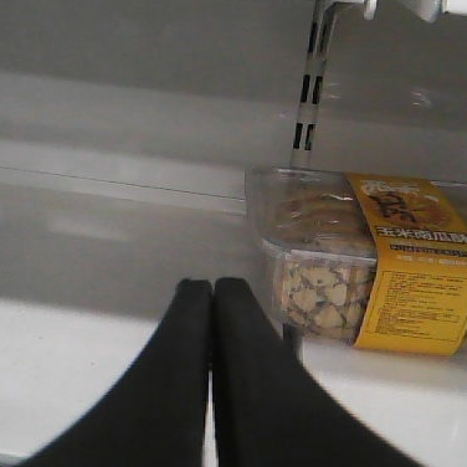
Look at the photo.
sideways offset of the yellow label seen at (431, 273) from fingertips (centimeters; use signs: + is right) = +15
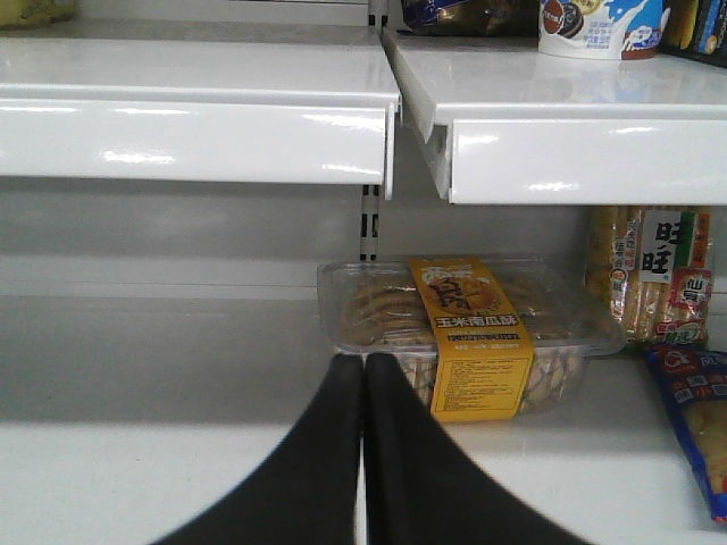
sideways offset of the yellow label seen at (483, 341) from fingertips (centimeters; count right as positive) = +9
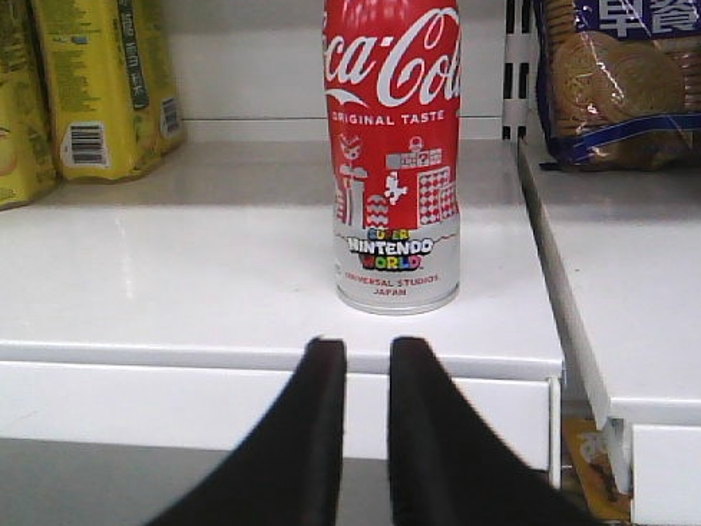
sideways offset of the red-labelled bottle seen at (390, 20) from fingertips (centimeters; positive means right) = +1
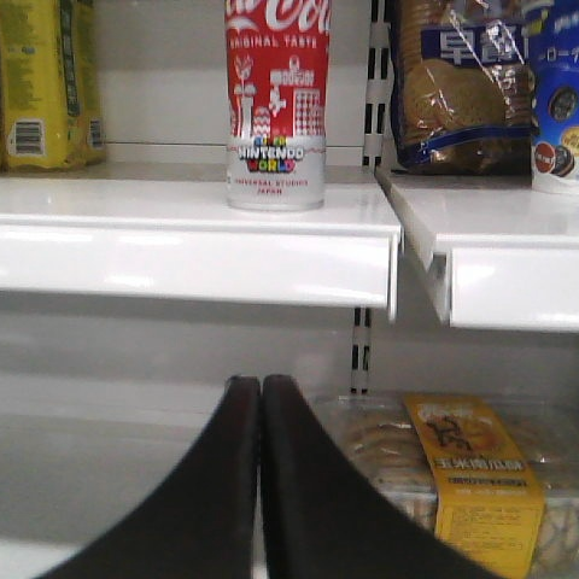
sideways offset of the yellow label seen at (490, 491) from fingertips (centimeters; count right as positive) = +16
